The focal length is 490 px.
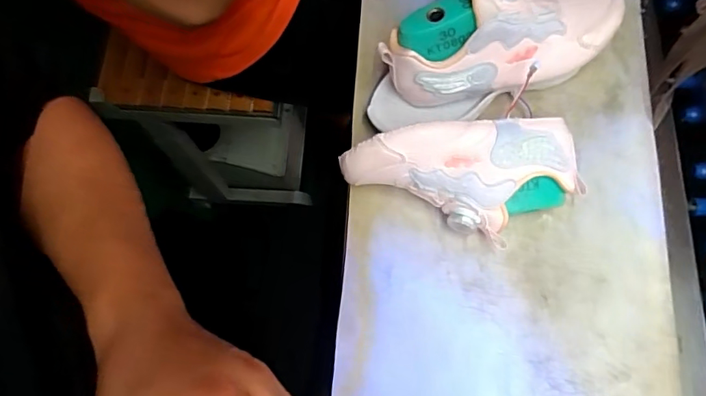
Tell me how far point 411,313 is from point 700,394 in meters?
0.227

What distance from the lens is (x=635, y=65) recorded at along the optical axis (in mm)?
476

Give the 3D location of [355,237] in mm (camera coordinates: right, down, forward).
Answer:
(3, 34, 430)

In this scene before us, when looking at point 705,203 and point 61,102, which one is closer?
point 61,102

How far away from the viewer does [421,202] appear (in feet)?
1.415

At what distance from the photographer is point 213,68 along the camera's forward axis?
2.234 feet

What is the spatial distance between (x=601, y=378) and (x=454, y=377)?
4.43 inches

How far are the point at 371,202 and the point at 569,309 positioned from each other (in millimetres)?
185

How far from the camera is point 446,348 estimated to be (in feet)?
1.298

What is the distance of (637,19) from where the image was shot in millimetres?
493

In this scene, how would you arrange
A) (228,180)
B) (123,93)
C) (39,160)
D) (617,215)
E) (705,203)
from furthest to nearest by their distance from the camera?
(228,180), (123,93), (705,203), (617,215), (39,160)

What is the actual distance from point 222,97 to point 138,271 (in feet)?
1.611

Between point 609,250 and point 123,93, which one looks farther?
point 123,93

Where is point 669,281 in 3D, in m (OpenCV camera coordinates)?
(0.258, 0.068, 0.402)

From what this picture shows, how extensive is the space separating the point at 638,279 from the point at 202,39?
557 mm

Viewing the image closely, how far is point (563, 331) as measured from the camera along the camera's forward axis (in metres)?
0.394

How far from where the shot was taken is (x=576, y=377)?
1.253 feet

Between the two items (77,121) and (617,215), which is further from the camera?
(617,215)

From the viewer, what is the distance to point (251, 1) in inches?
23.68

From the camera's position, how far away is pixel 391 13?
509 millimetres

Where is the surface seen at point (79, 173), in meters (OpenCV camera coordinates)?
(-0.186, -0.017, 0.336)

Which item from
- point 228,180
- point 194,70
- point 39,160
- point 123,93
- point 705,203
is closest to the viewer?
point 39,160

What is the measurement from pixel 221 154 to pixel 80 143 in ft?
2.202
